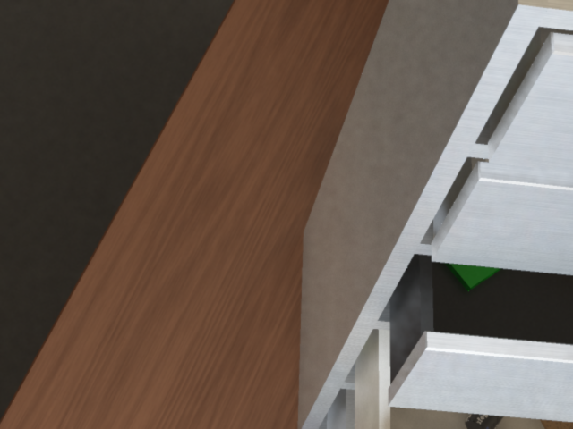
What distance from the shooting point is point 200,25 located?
224.9cm

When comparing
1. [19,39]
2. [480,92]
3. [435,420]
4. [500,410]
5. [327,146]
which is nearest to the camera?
[480,92]

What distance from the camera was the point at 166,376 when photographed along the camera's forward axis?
3.658 feet

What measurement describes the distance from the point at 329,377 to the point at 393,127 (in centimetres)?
23.6

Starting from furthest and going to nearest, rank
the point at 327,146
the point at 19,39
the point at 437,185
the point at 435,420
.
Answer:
the point at 19,39, the point at 327,146, the point at 435,420, the point at 437,185

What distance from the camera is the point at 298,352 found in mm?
1144

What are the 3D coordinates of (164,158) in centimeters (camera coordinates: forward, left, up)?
(121.3, 11.2, 5.1)

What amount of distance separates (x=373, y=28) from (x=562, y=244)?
0.601m

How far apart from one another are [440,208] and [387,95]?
11.4 cm

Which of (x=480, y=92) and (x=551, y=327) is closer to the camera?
(x=480, y=92)

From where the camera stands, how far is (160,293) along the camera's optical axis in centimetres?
115.0

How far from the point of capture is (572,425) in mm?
1001

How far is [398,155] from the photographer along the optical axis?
2.657 ft

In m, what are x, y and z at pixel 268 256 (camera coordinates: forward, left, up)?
(1.183, 0.016, -0.038)

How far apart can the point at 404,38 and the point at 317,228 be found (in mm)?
315

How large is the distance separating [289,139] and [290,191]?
56mm

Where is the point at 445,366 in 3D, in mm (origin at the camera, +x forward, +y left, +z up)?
(800, -96, -92)

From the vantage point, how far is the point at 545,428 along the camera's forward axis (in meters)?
0.999

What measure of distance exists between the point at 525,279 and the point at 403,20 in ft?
0.690

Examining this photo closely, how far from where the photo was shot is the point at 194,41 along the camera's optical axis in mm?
2232

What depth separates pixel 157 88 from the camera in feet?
7.142

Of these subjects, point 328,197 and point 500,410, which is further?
point 328,197
